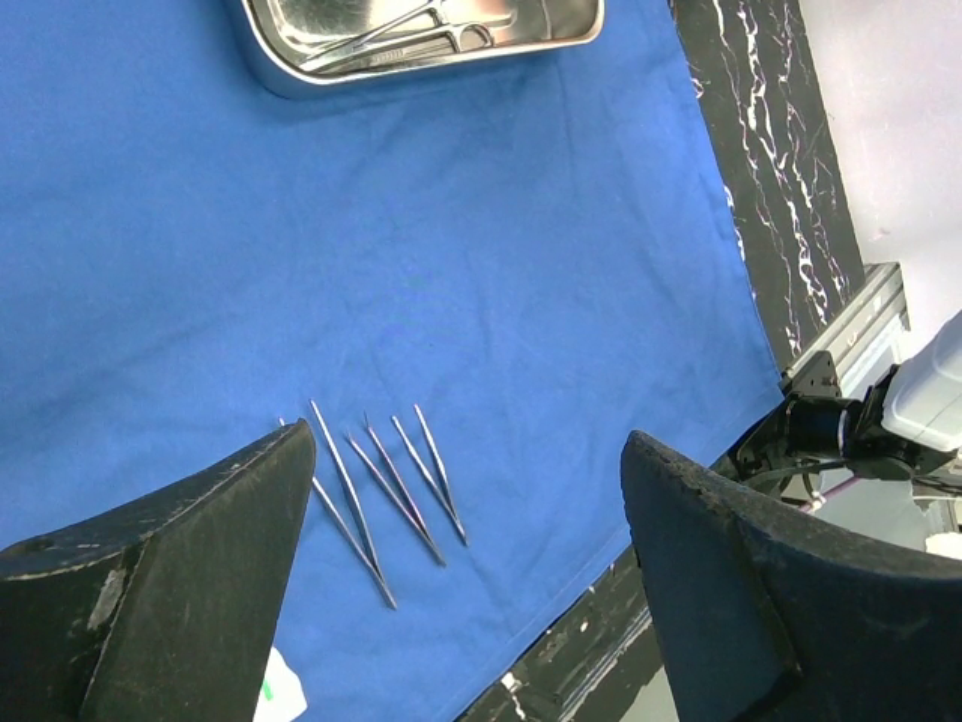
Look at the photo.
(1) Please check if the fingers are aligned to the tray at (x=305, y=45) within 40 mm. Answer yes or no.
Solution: no
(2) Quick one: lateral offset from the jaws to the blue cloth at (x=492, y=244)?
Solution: 15 mm to the right
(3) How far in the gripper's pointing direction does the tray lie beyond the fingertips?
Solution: 259 mm
